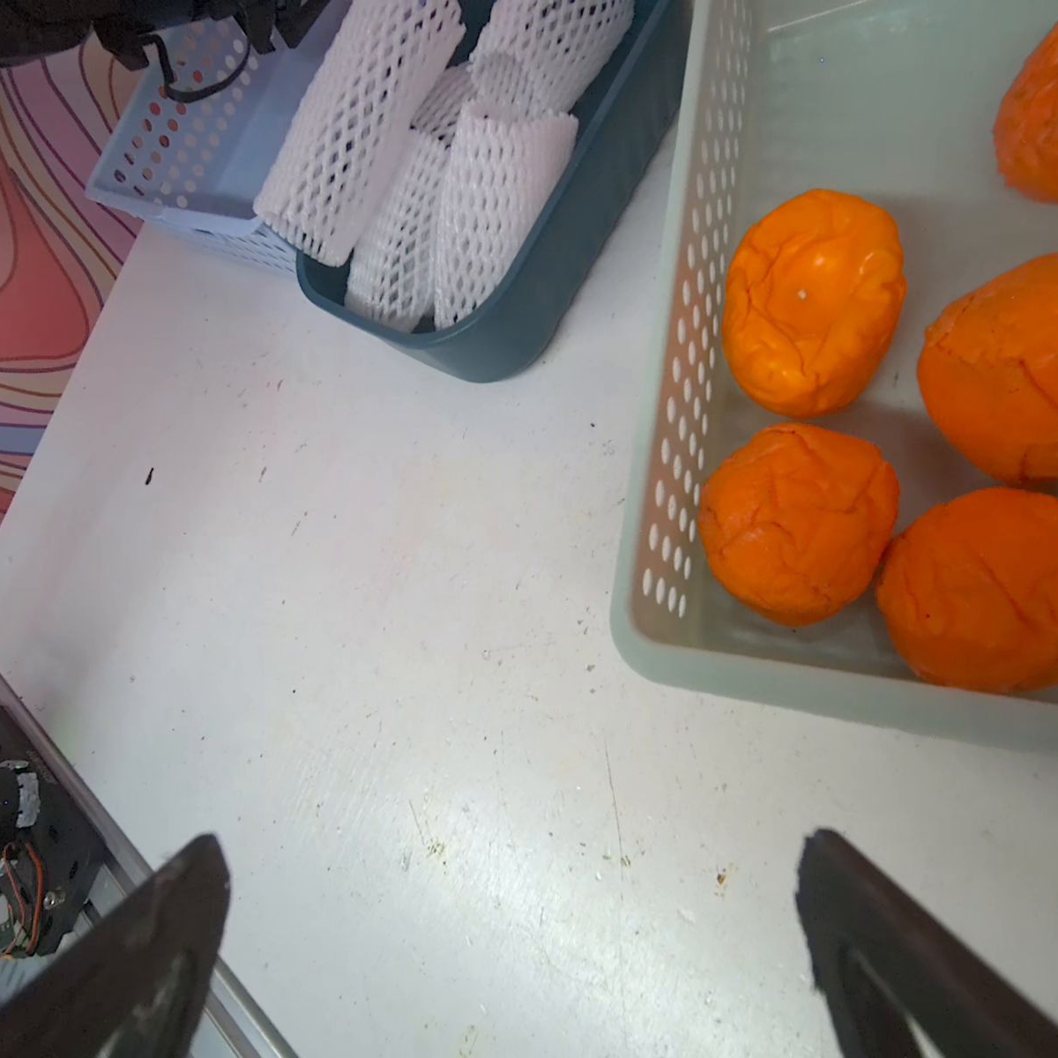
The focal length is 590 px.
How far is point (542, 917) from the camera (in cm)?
25.6
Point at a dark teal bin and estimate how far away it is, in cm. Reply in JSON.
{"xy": [627, 108], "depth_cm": 28.5}
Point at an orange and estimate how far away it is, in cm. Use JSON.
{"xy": [815, 292], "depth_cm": 22.2}
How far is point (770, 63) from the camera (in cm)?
31.0
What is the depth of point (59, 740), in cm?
43.8
